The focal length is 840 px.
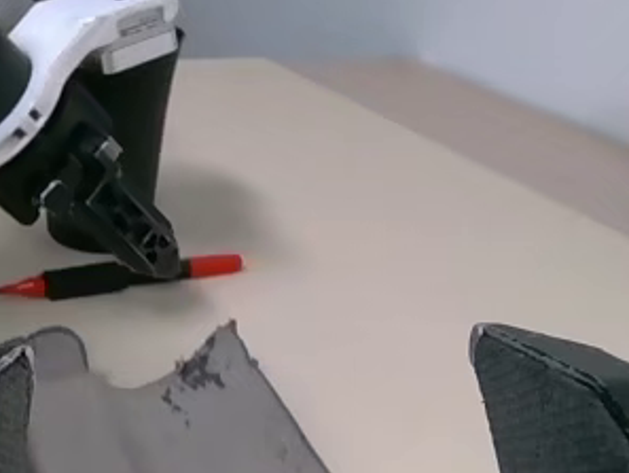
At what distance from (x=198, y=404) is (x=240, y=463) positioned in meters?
0.042

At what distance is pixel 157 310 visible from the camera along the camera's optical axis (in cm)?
41.2

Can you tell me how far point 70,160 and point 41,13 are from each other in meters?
0.061

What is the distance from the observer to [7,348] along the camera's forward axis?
8.7 cm

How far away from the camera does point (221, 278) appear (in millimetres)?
453

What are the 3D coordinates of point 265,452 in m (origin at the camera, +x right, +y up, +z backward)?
(-0.017, -0.076, -0.294)

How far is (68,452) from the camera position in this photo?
0.292m

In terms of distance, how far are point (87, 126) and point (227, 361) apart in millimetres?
117

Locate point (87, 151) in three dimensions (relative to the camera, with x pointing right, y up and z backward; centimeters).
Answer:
(-9.6, 3.7, -35.2)

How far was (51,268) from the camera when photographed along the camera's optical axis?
1.345 ft

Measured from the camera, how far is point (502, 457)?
10.0cm

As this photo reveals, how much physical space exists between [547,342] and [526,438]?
0.034 ft

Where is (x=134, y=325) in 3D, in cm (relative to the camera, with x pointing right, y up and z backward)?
(-8.6, -4.2, -39.6)

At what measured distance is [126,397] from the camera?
1.114 feet

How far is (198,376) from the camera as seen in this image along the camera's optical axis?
342 millimetres

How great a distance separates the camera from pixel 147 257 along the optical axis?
38.5 centimetres
